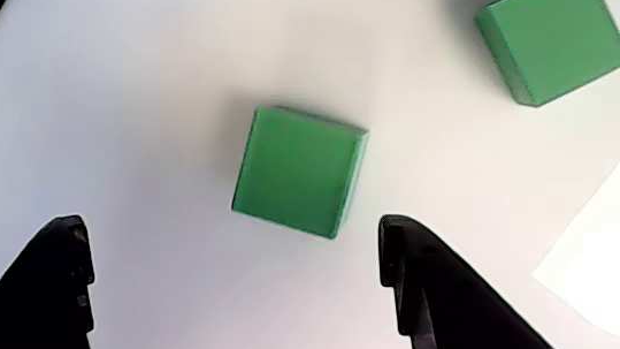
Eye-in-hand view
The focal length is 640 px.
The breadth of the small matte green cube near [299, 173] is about 22 mm.
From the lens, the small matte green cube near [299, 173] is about 121 mm away.
